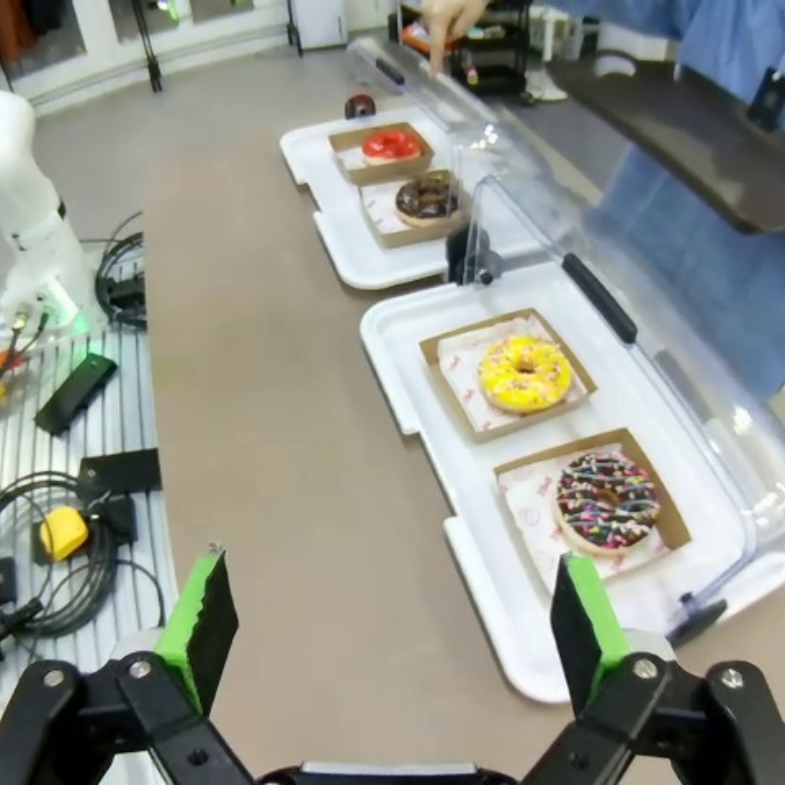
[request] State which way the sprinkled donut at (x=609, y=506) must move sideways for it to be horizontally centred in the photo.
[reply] left
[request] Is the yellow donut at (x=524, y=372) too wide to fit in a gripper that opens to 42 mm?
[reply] yes
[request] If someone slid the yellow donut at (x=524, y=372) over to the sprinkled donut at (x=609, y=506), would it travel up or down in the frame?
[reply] down
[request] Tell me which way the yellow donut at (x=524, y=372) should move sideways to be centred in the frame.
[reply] left
